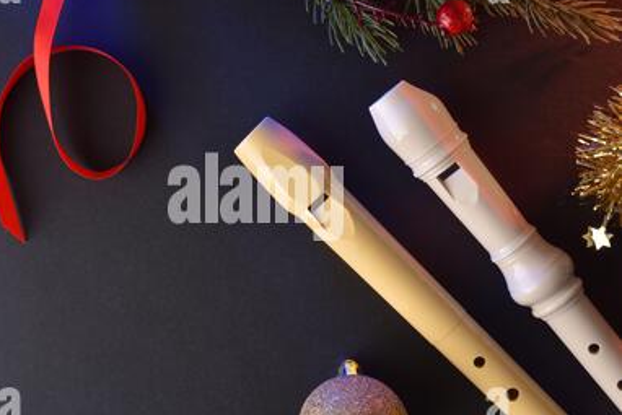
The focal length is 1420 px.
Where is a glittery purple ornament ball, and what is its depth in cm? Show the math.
Location: (354, 406)
Opposite edges: (303, 406), (404, 407)
Size in pixels = sqrt((404 - 303)^2 + (407 - 406)^2) = 101 px
True size ≈ 5.5 cm
Depth = focal length * true size / size in pixels = 1420 * 5.5 / 101 = 77.3 cm
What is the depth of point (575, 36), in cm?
83.9
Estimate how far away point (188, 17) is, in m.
0.870
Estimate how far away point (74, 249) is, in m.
0.876
